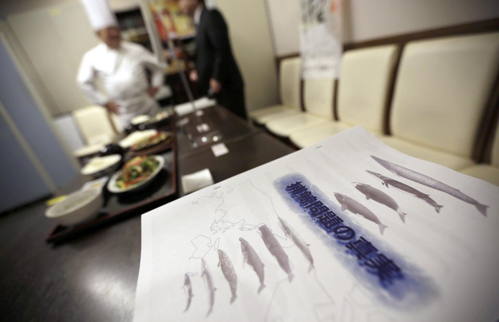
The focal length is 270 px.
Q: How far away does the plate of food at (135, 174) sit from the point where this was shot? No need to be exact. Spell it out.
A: eighty-three centimetres
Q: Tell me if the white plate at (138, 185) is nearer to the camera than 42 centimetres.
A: nope
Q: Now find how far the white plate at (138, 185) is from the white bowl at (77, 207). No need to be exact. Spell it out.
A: fifteen centimetres
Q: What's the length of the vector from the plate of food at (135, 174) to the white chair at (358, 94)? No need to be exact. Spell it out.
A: one hundred twenty-two centimetres
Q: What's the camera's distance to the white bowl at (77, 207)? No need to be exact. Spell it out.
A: sixty-seven centimetres
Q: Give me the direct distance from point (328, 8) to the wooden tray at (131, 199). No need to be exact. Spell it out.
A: one hundred fifty-three centimetres
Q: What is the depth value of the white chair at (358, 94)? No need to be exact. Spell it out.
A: one hundred forty-seven centimetres
